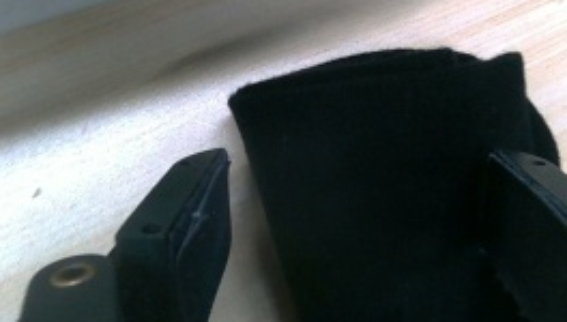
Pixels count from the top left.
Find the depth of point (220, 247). 3.7 inches
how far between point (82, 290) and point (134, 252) 0.3 inches
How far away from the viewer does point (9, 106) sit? 4.6 inches
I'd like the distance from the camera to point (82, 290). 2.5 inches
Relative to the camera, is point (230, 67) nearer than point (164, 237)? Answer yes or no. no
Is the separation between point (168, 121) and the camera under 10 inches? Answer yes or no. yes
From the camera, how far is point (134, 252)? 2.7 inches
